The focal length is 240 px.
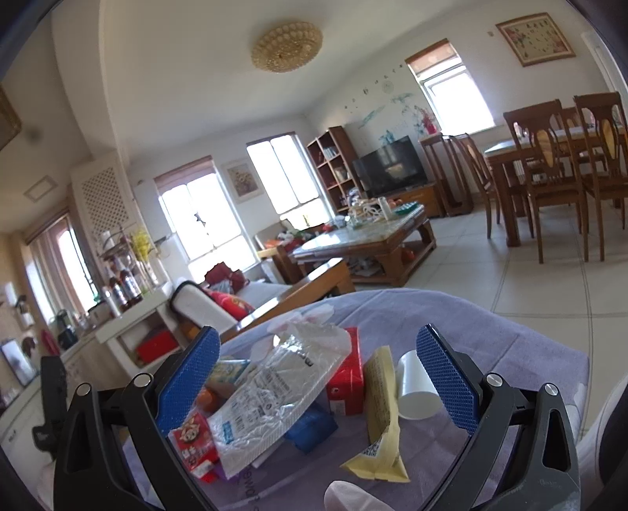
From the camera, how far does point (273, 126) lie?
412.3 centimetres

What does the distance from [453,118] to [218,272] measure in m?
3.763

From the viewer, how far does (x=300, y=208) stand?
437.4 centimetres

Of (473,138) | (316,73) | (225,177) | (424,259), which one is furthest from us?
(225,177)

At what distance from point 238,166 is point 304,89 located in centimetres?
174.6

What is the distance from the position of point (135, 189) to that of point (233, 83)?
1.853 metres

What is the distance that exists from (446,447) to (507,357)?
9.6 centimetres

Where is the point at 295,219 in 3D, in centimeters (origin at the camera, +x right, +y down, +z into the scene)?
(-35.1, -78.1, 426.6)

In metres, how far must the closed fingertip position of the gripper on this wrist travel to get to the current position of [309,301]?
1.051

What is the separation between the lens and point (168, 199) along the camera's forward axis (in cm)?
309.6

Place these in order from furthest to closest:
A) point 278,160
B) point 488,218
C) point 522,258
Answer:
point 278,160, point 488,218, point 522,258

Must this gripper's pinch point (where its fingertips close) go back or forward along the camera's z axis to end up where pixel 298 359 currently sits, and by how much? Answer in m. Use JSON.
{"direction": "forward", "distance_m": 0.080}

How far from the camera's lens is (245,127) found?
3789 mm

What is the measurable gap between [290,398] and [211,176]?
13.061 ft

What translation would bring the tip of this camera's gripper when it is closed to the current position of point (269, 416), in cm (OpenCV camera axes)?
(-3.8, 8.8, 3.9)

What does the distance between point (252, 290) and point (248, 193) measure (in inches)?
81.24

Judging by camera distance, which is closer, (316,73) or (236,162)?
(316,73)

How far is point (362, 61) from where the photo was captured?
9.406 ft

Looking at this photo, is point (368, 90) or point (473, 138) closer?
point (473, 138)

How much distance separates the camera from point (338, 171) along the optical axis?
427.6 cm

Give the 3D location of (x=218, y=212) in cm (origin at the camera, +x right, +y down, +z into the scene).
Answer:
(-150.1, -78.4, 353.5)

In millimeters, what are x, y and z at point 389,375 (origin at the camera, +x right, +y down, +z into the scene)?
(57, 86, 167)

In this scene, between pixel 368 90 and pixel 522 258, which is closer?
pixel 522 258

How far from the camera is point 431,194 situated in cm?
293.9

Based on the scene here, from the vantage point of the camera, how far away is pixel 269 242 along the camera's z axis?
371.6cm

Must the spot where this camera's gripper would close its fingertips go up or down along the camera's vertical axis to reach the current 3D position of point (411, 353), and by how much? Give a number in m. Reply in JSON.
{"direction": "down", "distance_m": 0.039}

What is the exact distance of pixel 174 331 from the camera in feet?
3.342
